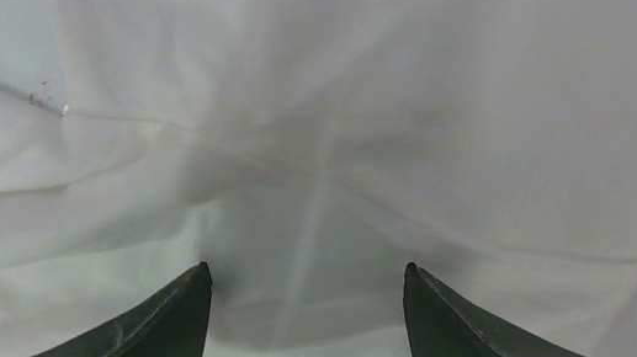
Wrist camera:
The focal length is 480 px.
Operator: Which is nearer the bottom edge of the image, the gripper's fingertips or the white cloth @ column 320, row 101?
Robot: The gripper's fingertips
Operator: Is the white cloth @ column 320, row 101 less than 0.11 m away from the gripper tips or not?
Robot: Yes
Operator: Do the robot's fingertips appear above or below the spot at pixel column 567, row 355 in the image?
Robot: Above
